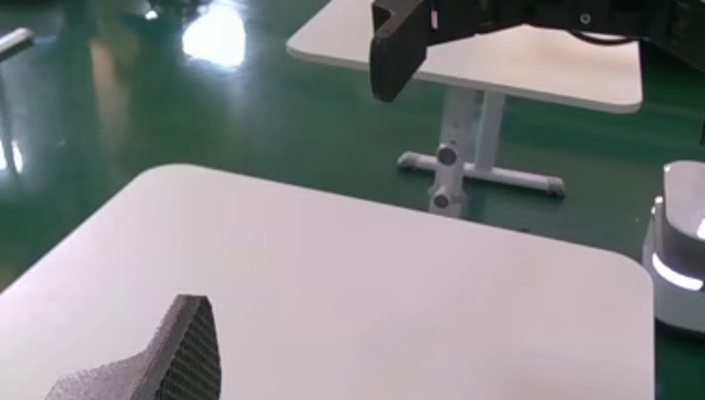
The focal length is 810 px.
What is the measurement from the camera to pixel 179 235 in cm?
84.6

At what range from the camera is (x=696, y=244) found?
1648 millimetres

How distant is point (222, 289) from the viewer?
76.7 centimetres

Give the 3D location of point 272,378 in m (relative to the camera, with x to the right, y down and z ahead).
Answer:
(-0.064, 0.146, 0.658)

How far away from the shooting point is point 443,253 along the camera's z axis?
82.6 cm

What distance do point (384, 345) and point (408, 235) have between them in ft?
0.59

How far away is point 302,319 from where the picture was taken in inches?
28.66

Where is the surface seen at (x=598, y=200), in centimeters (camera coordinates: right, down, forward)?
(71.9, 0.1, 232.3)

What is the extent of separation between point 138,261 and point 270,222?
5.69 inches

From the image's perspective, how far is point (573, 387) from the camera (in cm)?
65.3

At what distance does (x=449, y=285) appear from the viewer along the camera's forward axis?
0.78m

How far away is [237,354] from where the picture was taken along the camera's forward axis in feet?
2.25

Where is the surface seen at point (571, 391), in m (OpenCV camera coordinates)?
(0.183, 0.159, 0.650)

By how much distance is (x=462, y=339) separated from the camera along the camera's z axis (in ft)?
2.32
